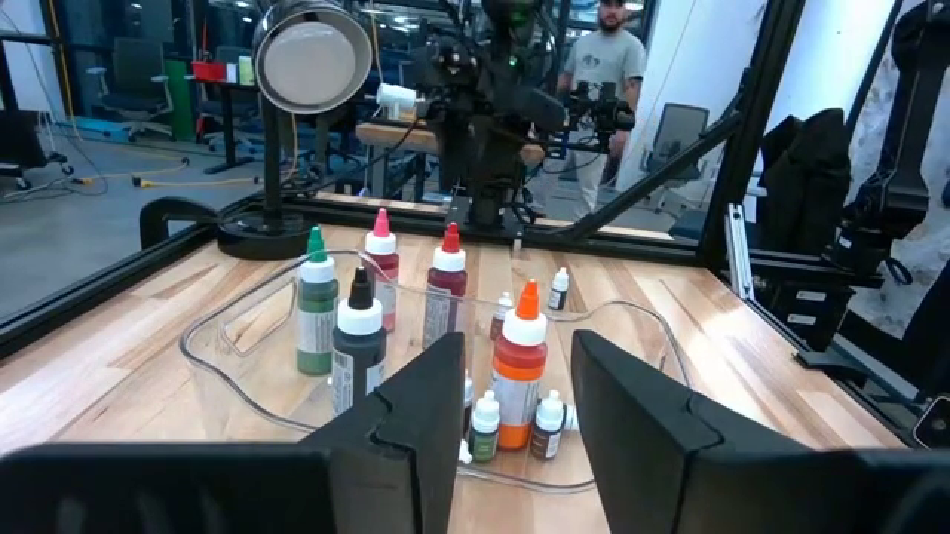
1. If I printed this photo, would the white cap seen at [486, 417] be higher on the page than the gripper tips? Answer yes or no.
no
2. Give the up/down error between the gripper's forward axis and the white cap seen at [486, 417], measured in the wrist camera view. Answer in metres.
0.14 down
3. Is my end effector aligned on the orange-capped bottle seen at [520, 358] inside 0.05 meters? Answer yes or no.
no
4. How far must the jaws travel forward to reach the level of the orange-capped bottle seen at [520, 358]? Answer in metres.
0.18
